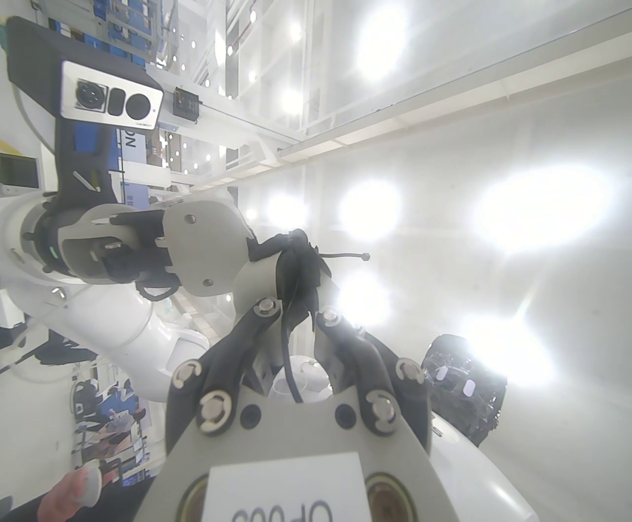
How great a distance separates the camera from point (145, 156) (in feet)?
16.509

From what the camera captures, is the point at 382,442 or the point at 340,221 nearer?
the point at 382,442

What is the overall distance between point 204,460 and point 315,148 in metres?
5.576

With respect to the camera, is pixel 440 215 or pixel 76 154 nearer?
pixel 76 154

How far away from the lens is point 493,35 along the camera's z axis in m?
2.874

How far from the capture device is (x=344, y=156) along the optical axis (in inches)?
183.67

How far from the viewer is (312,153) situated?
16.802ft

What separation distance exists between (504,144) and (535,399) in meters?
3.476

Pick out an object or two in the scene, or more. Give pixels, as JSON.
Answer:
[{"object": "black zip tie", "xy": [345, 254]}]

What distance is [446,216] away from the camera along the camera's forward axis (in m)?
3.477

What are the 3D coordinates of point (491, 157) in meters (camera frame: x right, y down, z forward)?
(2.633, -1.426, 3.100)

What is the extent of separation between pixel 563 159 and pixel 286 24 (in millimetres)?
5347

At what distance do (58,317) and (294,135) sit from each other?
623.0 cm

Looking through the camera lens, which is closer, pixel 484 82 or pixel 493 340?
pixel 484 82

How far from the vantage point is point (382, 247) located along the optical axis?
4.199m

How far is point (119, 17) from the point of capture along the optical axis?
342.6 centimetres

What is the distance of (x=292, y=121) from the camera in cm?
516.5

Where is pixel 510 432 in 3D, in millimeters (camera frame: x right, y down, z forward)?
(2934, 2461, 3130)
